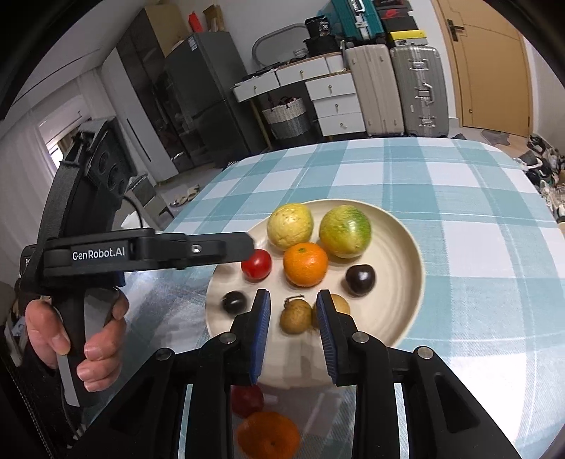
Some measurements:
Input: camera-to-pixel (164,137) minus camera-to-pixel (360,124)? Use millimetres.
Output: 800 millimeters
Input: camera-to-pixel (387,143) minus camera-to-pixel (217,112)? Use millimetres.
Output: -1273 millimeters
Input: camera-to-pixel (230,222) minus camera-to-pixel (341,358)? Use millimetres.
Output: 270 millimeters
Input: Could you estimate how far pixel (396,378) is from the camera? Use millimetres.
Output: 63 millimeters
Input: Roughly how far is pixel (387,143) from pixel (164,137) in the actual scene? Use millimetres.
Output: 2875 millimeters
